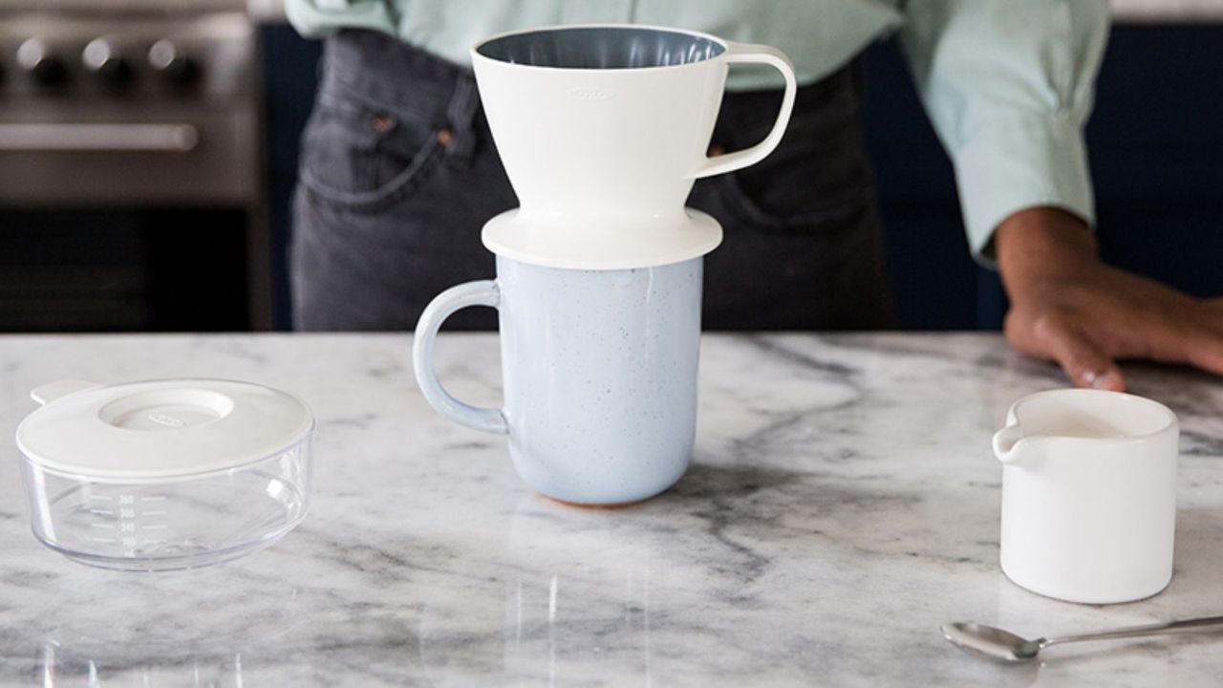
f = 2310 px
**Question:** Could you tell me the width of the white creamer pitcher at (1088,495)? In centimeters, please. No need to be exact.
**Answer:** Around 7 cm.

**Question:** The speckled mug at (584,374): how wide? In centimeters, please. No need to be exact.
**Answer:** Around 12 cm.

**Question:** Depth to the spoon bowl at (991,641), please. In centimeters, please. No need to be exact.
**Answer:** Around 85 cm.

